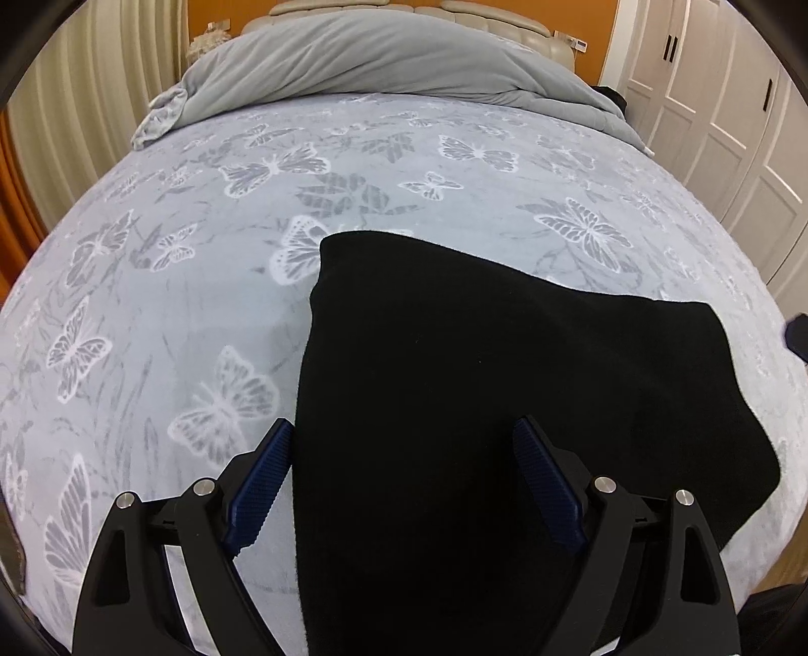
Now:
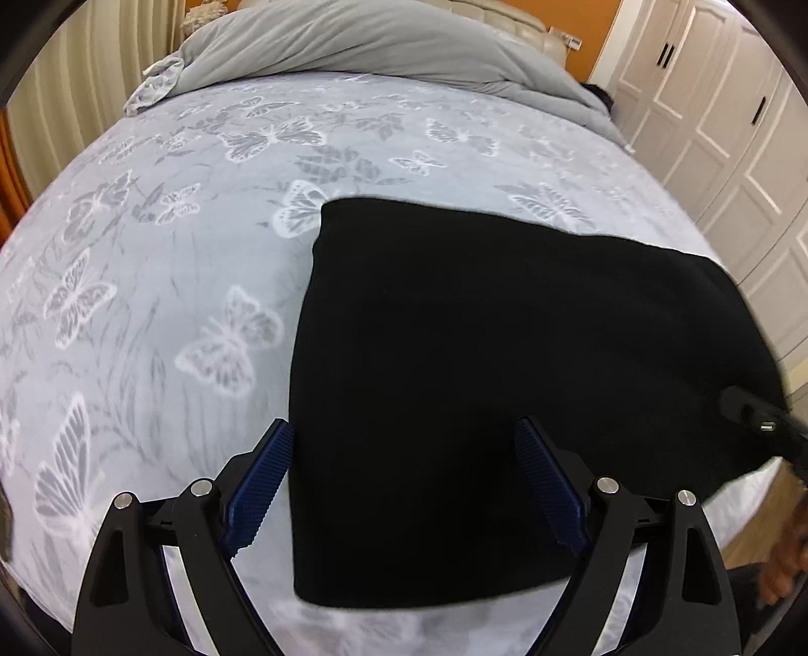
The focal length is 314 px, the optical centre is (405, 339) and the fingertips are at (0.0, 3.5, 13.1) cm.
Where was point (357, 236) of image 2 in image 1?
[356, 281]
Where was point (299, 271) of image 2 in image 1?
[296, 326]
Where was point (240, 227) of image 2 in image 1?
[235, 273]
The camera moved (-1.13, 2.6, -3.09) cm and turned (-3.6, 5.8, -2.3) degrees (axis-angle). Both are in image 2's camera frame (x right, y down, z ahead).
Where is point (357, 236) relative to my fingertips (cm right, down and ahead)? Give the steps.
In image 1: (356, 281)
Lens distortion: small
Corrected for the turn = (356, 281) rotated by (3.6, -5.8, 2.3) degrees = (325, 256)
Shift in x = 325 - 357 = -32 px
Pixels from centre = 325 - 405 = -80 px
Depth = (focal length · move right - pixels from centre · move ahead) / shift = (314 · (-1.13) - (-80) · (-3.09)) / (-32) = (-354.82 - 247.2) / (-32) = -602.02 / (-32) = 18.8 cm
Right of the camera ≈ -3.0 cm
Down from the camera ≈ -6.5 cm
Offset = (right, down, depth) - fingertips = (-3.0, -6.5, 18.8) - (0.0, 3.5, 13.1) = (-3.0, -10.0, 5.7) cm
Between the fingers? no
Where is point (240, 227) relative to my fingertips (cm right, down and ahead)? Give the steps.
In image 1: (235, 273)
Lens distortion: too large to triangulate
Depth by eye ≈ 23.1 cm
Right of the camera ≈ -14.2 cm
Down from the camera ≈ -9.7 cm
Offset = (right, down, depth) - fingertips = (-14.2, -9.7, 23.1) - (0.0, 3.5, 13.1) = (-14.2, -13.2, 10.0) cm
Between the fingers? no
